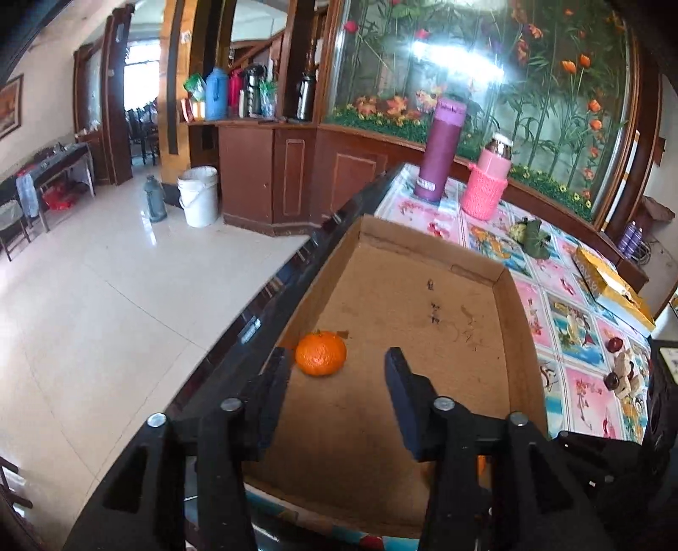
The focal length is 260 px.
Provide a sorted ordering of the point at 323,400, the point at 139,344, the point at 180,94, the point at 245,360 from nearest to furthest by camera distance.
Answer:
1. the point at 323,400
2. the point at 245,360
3. the point at 139,344
4. the point at 180,94

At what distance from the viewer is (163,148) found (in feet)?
5.09

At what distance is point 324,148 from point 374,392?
144.0 cm

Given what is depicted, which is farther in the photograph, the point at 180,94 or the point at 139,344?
the point at 180,94

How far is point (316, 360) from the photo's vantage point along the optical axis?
17.1cm

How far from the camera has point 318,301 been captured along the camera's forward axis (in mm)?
225

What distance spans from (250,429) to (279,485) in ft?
0.32

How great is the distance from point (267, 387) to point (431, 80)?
149.3 cm

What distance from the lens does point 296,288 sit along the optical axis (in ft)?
0.87

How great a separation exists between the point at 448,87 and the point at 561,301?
1250 mm

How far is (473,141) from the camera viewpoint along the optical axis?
111.2cm

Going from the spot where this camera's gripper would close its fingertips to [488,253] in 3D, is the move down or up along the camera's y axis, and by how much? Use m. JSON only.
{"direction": "up", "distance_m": 0.088}

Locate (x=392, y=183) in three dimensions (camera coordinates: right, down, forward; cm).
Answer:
(11.8, -21.8, 52.0)

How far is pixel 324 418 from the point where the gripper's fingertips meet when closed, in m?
0.07

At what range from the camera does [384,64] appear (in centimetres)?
99.3

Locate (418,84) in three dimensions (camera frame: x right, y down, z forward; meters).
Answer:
(0.417, -1.042, 1.006)

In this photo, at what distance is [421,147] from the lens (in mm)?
1168

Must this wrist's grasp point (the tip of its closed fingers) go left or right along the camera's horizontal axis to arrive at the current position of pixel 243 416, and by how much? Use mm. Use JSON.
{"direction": "left", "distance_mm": 31}

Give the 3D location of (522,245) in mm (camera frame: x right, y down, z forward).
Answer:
(384, -83, 438)

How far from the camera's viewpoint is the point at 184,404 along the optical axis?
0.16 m

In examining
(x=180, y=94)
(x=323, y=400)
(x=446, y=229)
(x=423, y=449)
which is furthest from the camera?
(x=180, y=94)

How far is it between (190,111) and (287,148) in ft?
2.78

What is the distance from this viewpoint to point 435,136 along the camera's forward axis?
1.393 ft

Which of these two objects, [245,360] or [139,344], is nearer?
[245,360]

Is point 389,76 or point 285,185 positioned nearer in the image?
point 389,76

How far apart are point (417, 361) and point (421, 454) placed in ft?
0.50

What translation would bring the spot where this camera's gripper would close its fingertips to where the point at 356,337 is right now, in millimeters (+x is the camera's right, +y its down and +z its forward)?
(16, 10, 91)
